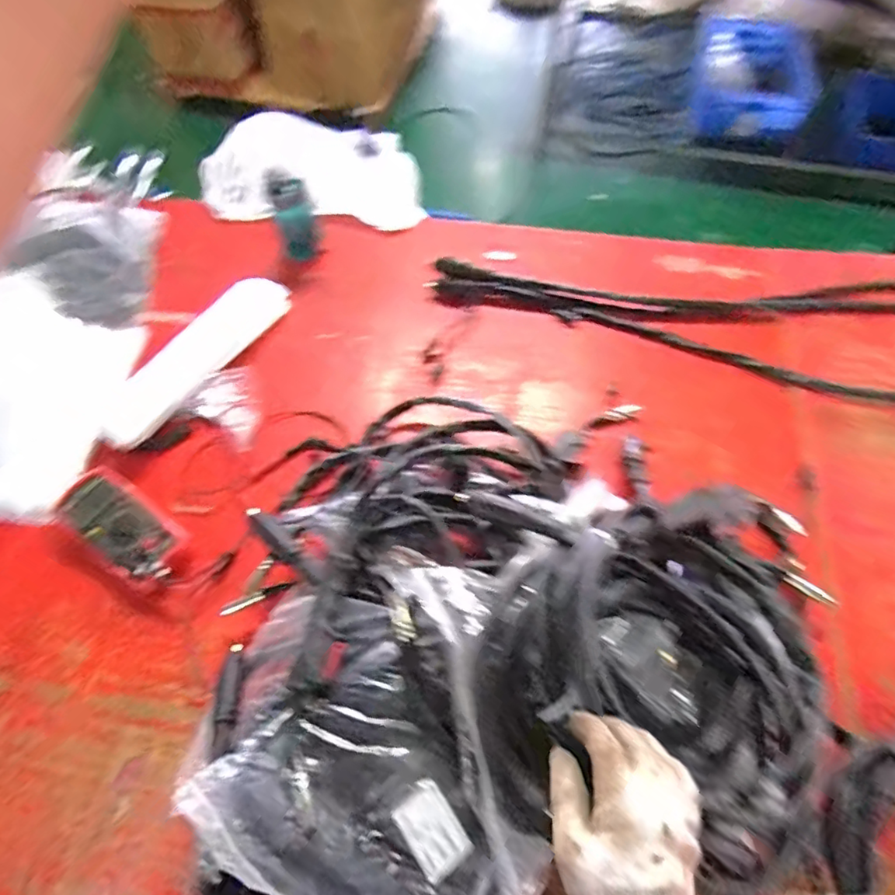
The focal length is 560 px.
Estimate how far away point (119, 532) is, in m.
0.775
